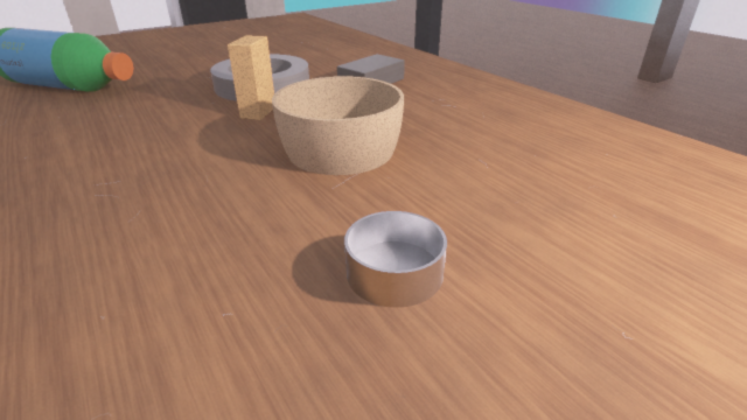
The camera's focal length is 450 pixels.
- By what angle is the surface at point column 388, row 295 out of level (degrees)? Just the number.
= 90
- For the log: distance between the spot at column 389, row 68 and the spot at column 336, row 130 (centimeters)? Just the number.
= 24.7
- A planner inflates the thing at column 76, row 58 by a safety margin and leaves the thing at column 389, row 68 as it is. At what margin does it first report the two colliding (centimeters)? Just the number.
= 23.8
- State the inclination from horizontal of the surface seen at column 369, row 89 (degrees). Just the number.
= 88
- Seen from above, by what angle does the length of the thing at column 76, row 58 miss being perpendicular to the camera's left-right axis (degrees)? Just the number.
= 72
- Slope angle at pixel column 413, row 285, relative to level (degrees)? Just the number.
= 90
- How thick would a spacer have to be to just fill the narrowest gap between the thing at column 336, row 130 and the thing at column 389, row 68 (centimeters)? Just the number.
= 10.1
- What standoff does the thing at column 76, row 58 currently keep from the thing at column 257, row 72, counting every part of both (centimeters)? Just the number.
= 16.1
